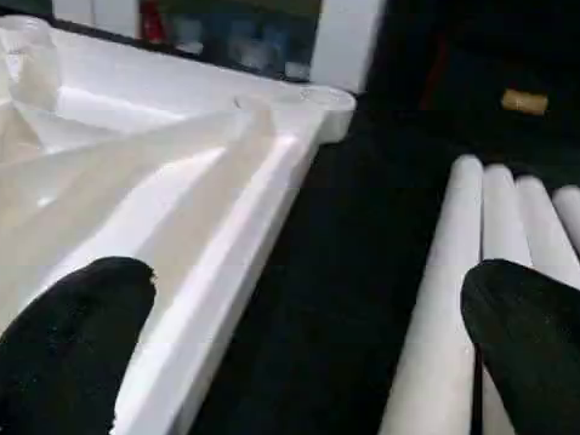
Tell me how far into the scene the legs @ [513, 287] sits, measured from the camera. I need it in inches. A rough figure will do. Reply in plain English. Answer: That's 3 inches.
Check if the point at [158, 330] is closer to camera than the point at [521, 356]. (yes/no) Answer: No
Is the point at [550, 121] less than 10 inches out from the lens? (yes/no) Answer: No
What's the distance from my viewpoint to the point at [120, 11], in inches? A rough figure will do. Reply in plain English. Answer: 24 inches or so.
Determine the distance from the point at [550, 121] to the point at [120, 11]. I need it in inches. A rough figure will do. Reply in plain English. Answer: Straight line: 21 inches.
